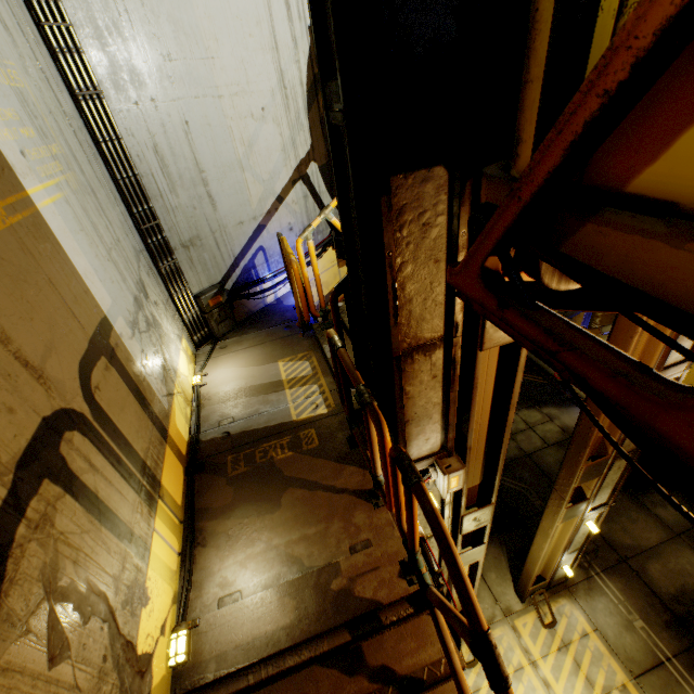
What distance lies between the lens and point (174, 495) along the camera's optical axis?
335cm

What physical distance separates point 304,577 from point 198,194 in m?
5.09

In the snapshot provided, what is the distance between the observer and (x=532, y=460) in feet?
32.3

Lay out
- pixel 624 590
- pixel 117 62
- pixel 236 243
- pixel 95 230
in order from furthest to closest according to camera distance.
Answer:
pixel 624 590
pixel 236 243
pixel 117 62
pixel 95 230

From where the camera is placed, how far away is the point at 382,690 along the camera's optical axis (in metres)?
2.38

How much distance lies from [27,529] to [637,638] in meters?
9.81

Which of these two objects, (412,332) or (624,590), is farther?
(624,590)

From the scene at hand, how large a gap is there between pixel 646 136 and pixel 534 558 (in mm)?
7395

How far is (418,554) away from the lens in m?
2.49

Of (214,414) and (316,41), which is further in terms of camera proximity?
(214,414)

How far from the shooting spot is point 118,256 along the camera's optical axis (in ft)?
12.3

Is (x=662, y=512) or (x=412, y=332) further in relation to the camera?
(x=662, y=512)

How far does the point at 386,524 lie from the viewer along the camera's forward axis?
304 centimetres

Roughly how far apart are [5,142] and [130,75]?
8.28ft

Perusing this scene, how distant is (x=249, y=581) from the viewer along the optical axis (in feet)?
9.27

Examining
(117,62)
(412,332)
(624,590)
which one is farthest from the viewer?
(624,590)

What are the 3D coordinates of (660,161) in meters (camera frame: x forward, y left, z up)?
(0.89, -0.80, 0.48)

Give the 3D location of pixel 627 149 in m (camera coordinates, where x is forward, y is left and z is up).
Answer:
(0.95, -0.77, 0.54)

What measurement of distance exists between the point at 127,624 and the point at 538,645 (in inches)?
313

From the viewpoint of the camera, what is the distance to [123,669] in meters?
2.01

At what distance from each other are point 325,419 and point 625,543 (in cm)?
840

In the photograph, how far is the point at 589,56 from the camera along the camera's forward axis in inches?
38.5

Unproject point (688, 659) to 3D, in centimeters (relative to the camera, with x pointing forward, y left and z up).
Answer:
(630, -619, -568)
